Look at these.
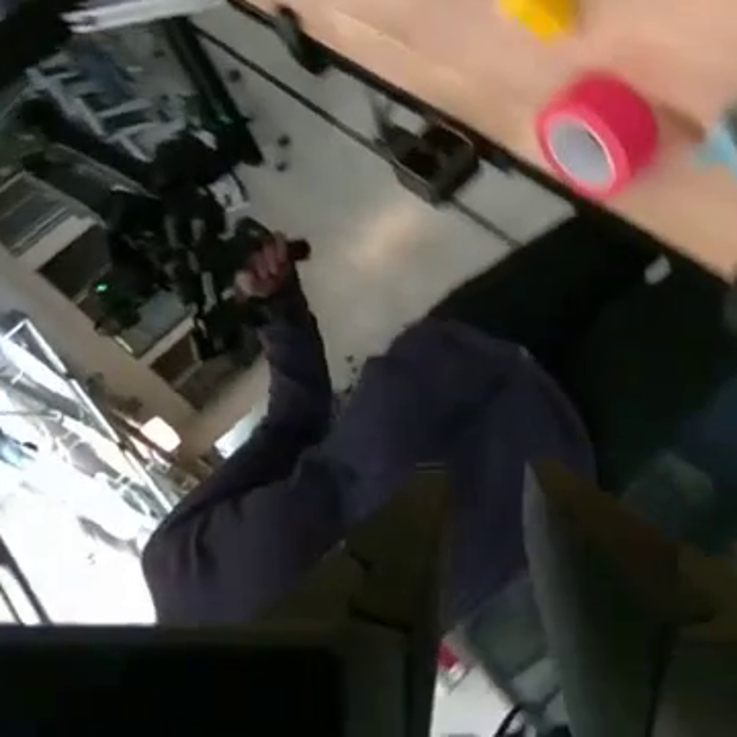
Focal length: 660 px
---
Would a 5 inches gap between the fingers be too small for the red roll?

no

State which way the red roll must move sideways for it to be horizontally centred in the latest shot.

left

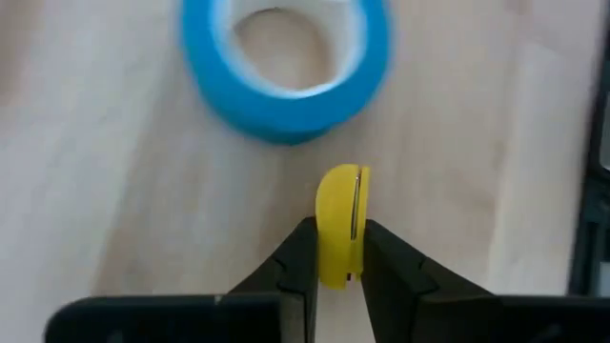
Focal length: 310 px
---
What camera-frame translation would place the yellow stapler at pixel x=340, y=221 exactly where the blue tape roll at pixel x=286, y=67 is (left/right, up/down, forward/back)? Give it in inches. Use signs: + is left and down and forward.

[0.7, -1.9, 0.3]

